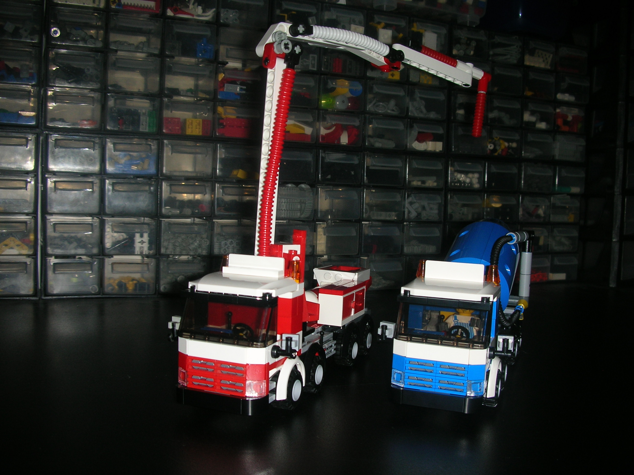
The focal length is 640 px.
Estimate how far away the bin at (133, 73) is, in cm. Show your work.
Edge pixels: (107, 73), (160, 73)
Physical size ≈ 6.2 cm
Size in pixels = 160 − 107 = 53 px
Distance = focal length × physical size / size in pixels = 640 × 6.2 / 53 = 74.9 cm
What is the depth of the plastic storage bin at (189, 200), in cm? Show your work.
Edge pixels: (160, 198), (211, 198)
Physical size ≈ 5.7 cm
Size in pixels = 211 − 160 = 51 px
Distance = focal length × physical size / size in pixels = 640 × 5.7 / 51 = 71.5 cm
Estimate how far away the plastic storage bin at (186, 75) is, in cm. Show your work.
Edge pixels: (164, 77), (214, 77)
Physical size ≈ 6.1 cm
Size in pixels = 214 − 164 = 50 px
Distance = focal length × physical size / size in pixels = 640 × 6.1 / 50 = 78.1 cm
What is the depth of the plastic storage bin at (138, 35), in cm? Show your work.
Edge pixels: (109, 30), (161, 35)
Physical size ≈ 5.6 cm
Size in pixels = √((161 − 109)² + (35 − 30)²) = 52 px
Distance = focal length × physical size / size in pixels = 640 × 5.6 / 52 = 68.9 cm
